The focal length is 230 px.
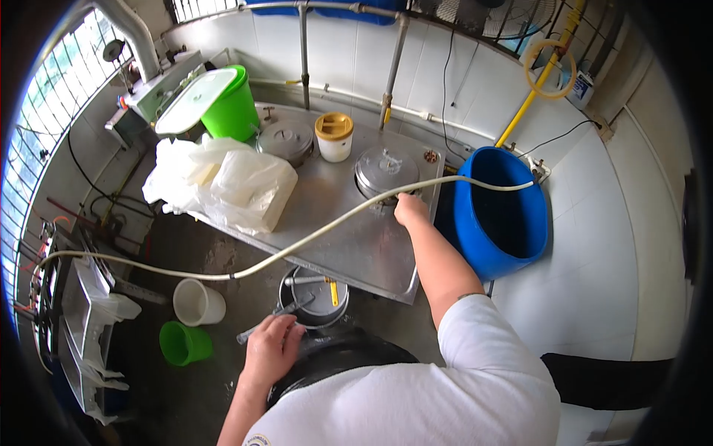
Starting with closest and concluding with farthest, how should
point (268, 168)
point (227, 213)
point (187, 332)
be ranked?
point (227, 213) < point (268, 168) < point (187, 332)

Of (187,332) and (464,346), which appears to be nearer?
(464,346)

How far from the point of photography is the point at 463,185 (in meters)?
0.839

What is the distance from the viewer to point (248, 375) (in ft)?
0.983

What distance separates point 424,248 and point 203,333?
1.502 metres

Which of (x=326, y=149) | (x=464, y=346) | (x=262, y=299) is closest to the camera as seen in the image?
(x=464, y=346)

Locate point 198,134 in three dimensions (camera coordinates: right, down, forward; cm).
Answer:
(-92.8, -56.0, 107.3)

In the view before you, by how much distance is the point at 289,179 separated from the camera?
0.794m

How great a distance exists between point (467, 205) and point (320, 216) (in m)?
0.552

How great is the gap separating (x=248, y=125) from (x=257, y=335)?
0.828 meters

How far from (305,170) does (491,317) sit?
0.824 metres

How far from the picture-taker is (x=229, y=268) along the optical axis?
1.528 m

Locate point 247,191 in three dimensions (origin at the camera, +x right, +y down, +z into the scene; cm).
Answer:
(-34.9, -12.0, 71.0)

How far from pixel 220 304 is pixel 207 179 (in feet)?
3.075

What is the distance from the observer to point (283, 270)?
1.504m

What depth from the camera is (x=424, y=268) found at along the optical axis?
17.64 inches

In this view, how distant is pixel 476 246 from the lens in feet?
2.568

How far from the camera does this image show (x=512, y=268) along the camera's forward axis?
32.45 inches

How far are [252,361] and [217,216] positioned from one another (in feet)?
1.565

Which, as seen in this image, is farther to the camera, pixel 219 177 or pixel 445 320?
pixel 219 177

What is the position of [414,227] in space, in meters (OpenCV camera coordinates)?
(0.154, 0.000, 0.548)

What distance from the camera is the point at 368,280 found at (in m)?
0.732

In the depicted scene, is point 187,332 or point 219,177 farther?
point 187,332
